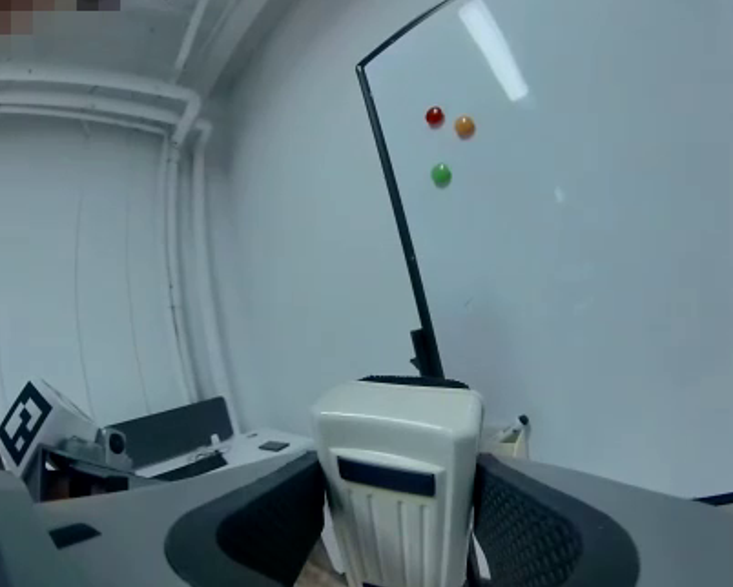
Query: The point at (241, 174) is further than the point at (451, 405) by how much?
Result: 1.765 m
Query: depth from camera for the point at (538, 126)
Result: 0.300 m
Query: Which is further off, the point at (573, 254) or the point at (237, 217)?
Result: the point at (237, 217)
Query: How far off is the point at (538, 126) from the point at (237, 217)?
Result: 1.930 m
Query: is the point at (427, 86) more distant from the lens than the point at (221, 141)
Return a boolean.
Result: false
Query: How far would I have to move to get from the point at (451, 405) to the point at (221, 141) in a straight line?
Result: 2.619 m
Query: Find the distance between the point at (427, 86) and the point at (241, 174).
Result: 1.796 m
